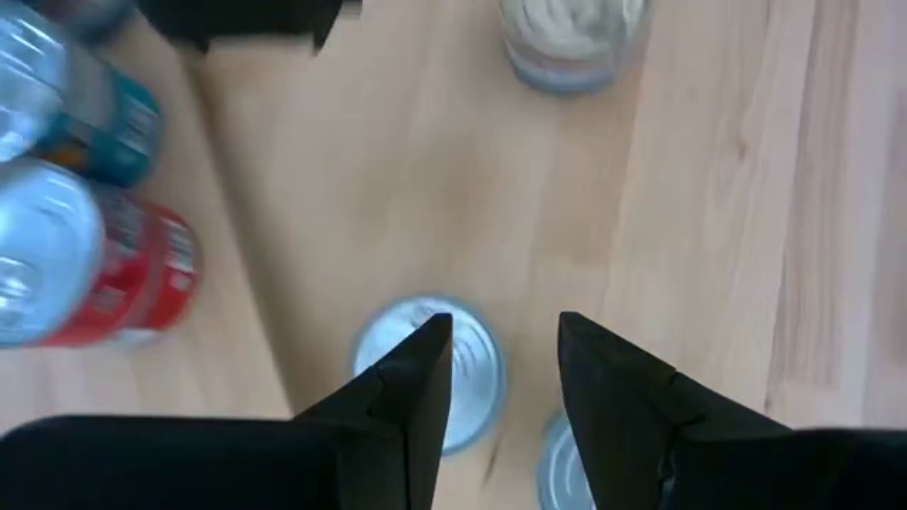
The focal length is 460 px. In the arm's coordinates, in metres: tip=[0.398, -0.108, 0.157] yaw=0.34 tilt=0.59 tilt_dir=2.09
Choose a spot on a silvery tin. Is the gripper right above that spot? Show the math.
Silvery tin: at (475, 374)
Going straight down, the gripper lands at: (509, 356)
Error right in the picture ≈ -0.018 m
Error up in the picture ≈ -0.011 m
Picture right, in the arm's axes = (cos(yaw), sin(yaw)) = (cos(0.34), sin(0.34)) = (0.943, 0.333)
Picture up, in the arm's axes = (-sin(yaw), cos(yaw)) = (-0.333, 0.943)
Move = error right × picture right + error up × picture up = -0.018 × (0.943, 0.333) + (-0.011) × (-0.333, 0.943) = (-0.013, -0.016) m
New position = tip + move = (0.398, -0.108) + (-0.013, -0.016) = (0.385, -0.124) m
Length of the move = √((-0.013)² + (-0.016)²) = 0.021 m
Lined up (within 0.02 m)? 0.021 ≥ 0.02, so no
